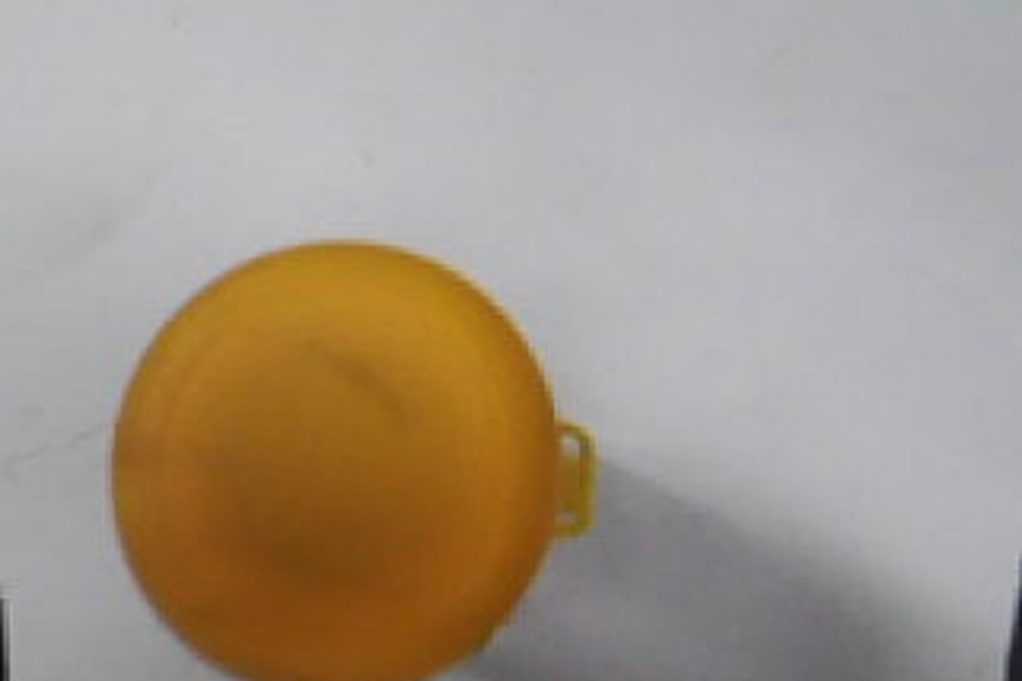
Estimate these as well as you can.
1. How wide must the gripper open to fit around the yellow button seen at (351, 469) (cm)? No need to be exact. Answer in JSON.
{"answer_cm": 4}
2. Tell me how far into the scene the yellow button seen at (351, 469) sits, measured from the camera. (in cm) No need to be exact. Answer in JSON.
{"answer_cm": 13}
